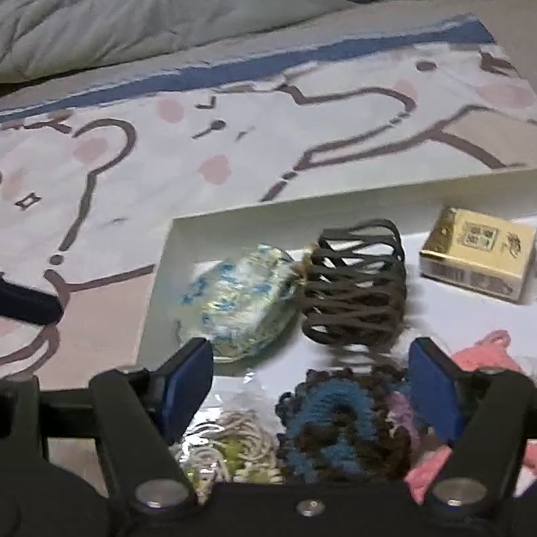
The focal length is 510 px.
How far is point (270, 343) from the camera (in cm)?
33.8
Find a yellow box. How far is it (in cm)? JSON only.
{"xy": [478, 253], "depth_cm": 33.3}
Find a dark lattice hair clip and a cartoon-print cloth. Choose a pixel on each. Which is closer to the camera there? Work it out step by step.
Dark lattice hair clip: at (359, 287), depth ≈ 30.9 cm
Cartoon-print cloth: at (114, 185), depth ≈ 49.1 cm
Depths: 30.9 < 49.1
Answer: dark lattice hair clip
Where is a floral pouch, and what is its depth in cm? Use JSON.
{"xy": [236, 301], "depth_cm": 33.0}
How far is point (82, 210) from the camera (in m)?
0.471
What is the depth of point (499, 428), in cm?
7.1
